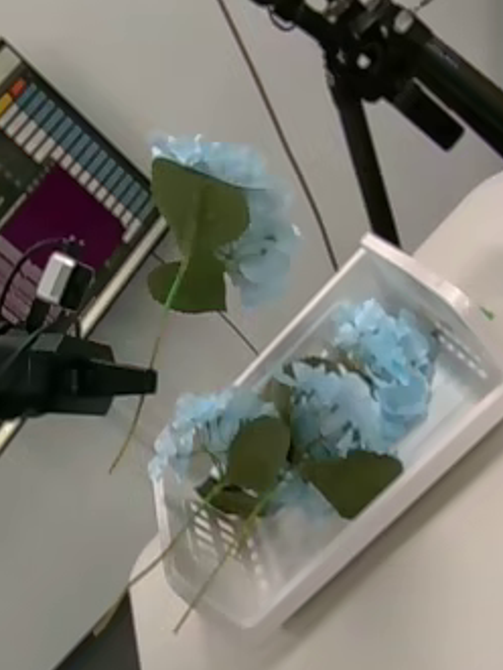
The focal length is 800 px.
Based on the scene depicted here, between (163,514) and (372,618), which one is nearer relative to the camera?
(372,618)

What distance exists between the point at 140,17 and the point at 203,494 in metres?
1.696

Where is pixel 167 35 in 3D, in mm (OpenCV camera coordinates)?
(-227, -792, 2232)

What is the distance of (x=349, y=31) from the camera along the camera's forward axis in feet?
3.747

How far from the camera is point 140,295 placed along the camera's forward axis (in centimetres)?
234.2

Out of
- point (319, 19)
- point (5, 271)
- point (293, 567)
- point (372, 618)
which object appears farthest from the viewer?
point (5, 271)

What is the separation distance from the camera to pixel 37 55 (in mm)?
2161

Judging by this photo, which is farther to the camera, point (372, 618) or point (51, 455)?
point (51, 455)

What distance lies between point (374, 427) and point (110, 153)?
1.614 meters

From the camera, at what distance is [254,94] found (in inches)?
91.94

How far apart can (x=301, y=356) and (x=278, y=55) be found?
1600 mm

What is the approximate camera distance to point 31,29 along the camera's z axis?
2.138 m

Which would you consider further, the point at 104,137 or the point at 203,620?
the point at 104,137

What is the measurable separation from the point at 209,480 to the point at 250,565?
10.2 centimetres

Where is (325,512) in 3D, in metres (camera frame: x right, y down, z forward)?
(0.075, 0.181, 0.801)

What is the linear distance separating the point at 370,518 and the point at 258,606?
15.5cm

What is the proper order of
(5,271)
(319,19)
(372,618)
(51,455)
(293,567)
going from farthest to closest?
(51,455) → (5,271) → (319,19) → (293,567) → (372,618)

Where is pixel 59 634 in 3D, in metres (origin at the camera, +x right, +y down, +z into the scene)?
(-0.682, 1.063, 2.704)

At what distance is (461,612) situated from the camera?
0.595m

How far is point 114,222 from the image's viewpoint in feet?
7.158

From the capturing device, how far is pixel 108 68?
2216 millimetres

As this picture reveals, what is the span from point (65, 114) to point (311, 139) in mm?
705

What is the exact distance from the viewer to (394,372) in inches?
30.97
